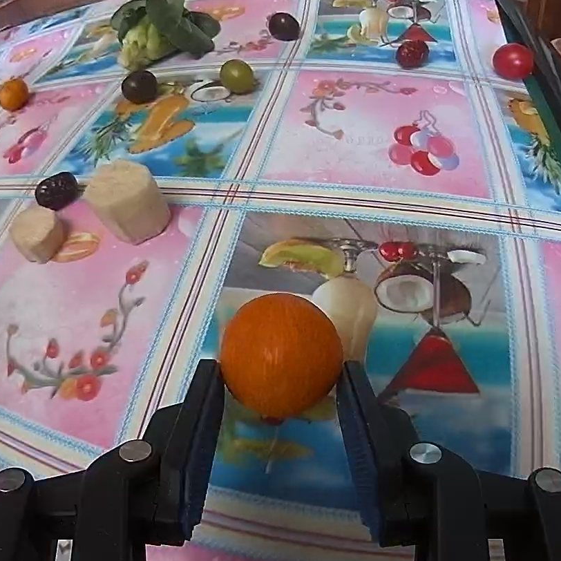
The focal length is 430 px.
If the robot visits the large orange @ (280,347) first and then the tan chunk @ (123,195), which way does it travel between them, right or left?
left
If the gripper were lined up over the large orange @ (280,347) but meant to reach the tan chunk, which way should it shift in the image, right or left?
left
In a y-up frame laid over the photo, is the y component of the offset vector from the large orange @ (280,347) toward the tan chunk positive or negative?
positive
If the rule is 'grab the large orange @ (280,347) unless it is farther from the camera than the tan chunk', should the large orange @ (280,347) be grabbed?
yes
